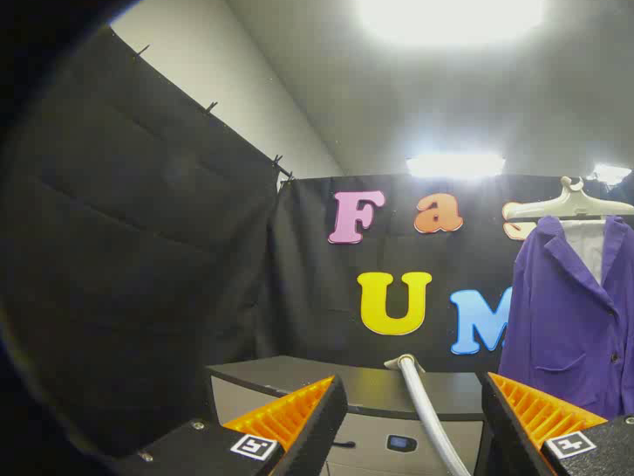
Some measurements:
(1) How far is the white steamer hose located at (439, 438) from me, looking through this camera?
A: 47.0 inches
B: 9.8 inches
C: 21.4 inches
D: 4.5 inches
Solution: B: 9.8 inches
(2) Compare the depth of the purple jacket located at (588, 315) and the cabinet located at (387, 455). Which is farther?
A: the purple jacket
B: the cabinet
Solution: A: the purple jacket
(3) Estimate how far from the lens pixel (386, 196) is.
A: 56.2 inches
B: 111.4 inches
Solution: A: 56.2 inches
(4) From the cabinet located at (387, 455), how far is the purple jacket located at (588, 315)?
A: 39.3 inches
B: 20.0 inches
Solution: B: 20.0 inches
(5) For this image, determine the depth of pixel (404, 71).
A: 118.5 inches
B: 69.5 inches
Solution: B: 69.5 inches
